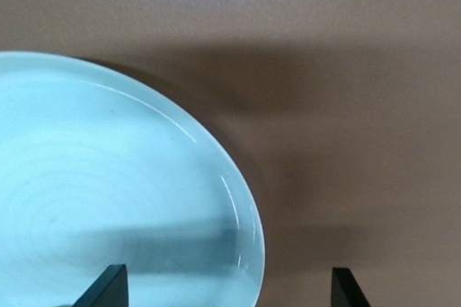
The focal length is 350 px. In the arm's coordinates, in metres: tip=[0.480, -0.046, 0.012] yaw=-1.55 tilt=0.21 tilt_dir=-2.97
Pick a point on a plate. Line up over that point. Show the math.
Plate: pixel (93, 174)
Spot straight below the gripper: (233, 256)
Offset right in the picture ≈ -0.064 m
Offset up in the picture ≈ 0.046 m
Picture right, in the arm's axes = (cos(yaw), sin(yaw)) = (cos(-1.55), sin(-1.55)) = (0.021, -1.000)
Picture up, in the arm's axes = (-sin(yaw), cos(yaw)) = (1.000, 0.021)
Move = offset right × picture right + offset up × picture up = -0.064 × (0.021, -1.000) + 0.046 × (1.000, 0.021) = (0.045, 0.065) m
Target = tip + move = (0.480, -0.046) + (0.045, 0.065) = (0.525, 0.019) m
Distance to move = √(0.045² + 0.065²) = 0.079 m
Lined up to begin with (within 0.02 m)? 0.079 ≥ 0.02, so no
